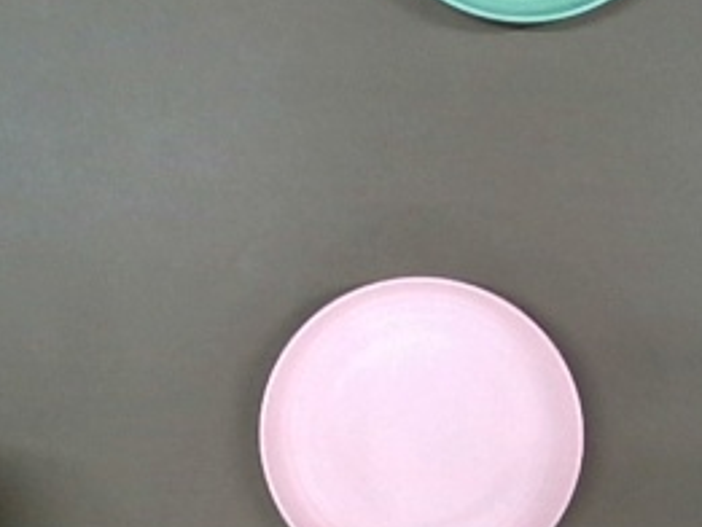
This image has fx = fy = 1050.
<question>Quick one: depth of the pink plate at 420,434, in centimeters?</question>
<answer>About 65.7 centimeters</answer>
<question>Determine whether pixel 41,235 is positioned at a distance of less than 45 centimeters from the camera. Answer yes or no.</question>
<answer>No</answer>
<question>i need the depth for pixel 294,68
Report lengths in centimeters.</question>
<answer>About 65.9 centimeters</answer>
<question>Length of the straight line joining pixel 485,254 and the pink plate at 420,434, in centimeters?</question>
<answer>About 12.1 centimeters</answer>
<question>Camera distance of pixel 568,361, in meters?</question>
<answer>About 0.657 meters</answer>
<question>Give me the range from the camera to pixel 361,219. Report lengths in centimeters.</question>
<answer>About 66.1 centimeters</answer>
